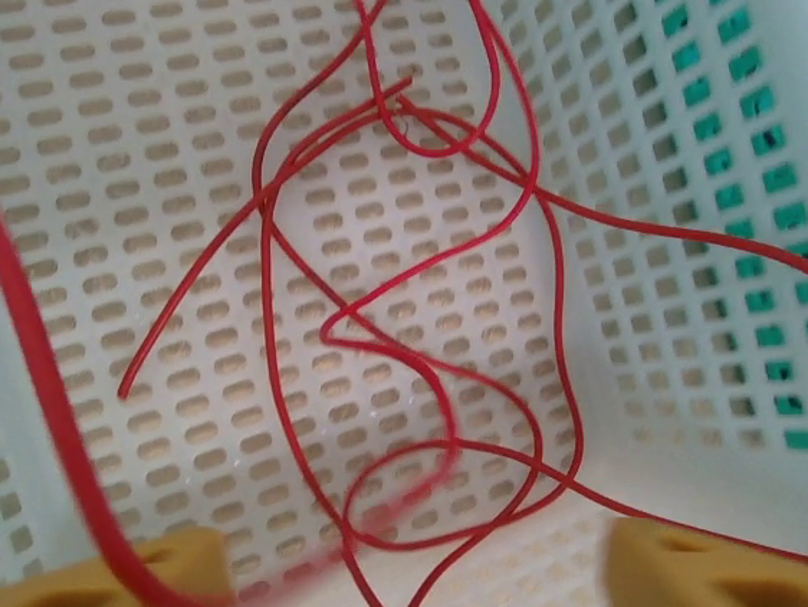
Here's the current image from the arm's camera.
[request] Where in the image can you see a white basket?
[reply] [124, 130]
